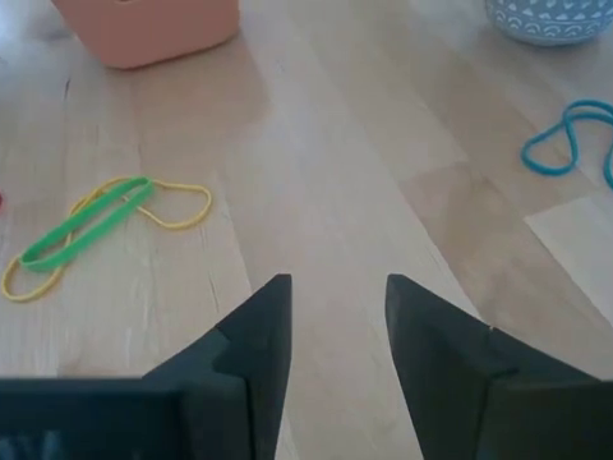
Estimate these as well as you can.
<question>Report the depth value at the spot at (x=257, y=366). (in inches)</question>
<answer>~2.4 in</answer>
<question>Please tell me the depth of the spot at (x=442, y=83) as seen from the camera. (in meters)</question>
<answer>~0.284 m</answer>
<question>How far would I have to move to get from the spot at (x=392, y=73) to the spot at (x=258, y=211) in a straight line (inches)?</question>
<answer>~5.8 in</answer>
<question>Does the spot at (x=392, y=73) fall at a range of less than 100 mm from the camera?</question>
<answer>Nope</answer>
